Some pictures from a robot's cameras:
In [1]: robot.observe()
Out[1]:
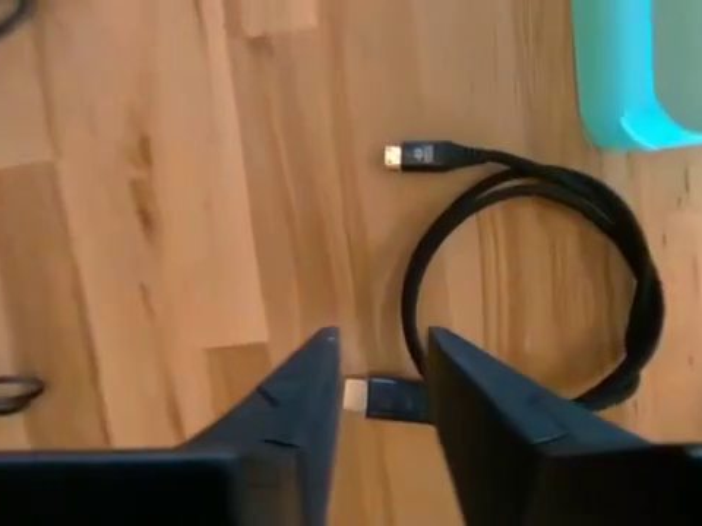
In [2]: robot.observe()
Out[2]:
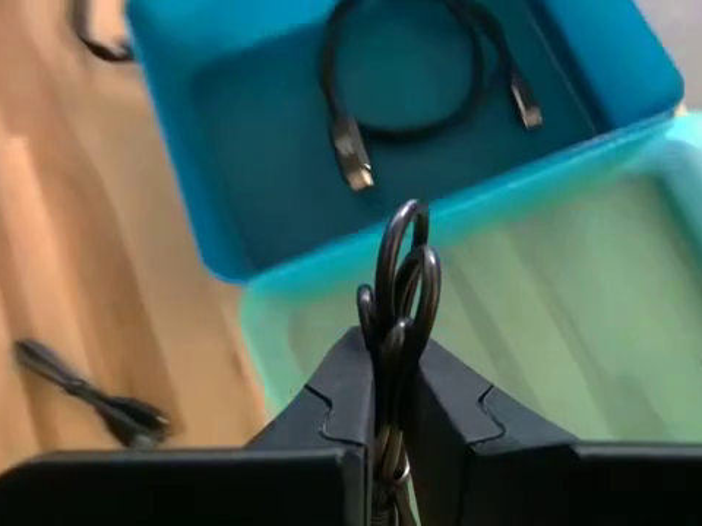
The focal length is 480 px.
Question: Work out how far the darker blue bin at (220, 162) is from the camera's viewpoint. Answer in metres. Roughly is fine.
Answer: 0.31 m

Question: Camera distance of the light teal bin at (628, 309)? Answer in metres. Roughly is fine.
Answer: 0.28 m

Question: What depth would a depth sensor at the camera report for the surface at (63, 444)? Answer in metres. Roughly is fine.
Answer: 0.28 m

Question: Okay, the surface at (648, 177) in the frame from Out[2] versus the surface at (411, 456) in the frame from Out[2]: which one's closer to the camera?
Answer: the surface at (411, 456) in the frame from Out[2]

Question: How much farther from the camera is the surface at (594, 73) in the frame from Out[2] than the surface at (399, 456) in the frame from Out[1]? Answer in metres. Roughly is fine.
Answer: 0.06 m

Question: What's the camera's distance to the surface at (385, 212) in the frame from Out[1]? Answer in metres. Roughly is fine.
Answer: 0.23 m

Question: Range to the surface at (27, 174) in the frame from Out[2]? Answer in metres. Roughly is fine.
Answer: 0.32 m

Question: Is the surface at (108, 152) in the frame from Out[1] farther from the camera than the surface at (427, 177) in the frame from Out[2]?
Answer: no

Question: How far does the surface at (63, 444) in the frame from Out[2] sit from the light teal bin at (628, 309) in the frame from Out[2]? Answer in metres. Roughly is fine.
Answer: 0.35 m

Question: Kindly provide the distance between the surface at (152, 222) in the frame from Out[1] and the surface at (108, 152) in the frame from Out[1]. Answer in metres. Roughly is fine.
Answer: 0.04 m

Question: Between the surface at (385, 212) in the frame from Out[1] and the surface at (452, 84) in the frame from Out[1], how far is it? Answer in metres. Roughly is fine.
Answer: 0.07 m

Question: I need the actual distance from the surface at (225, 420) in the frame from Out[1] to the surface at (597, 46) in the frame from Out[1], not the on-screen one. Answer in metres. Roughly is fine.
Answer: 0.21 m

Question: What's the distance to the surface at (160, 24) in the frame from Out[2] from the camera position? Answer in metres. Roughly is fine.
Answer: 0.29 m

